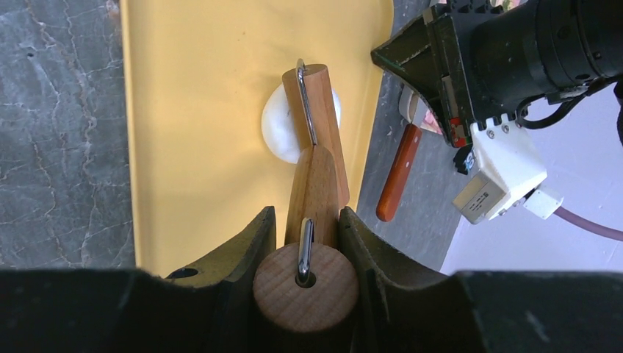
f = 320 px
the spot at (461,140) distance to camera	21.6 centimetres
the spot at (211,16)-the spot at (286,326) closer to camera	the spot at (286,326)
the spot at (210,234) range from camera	24.6 centimetres
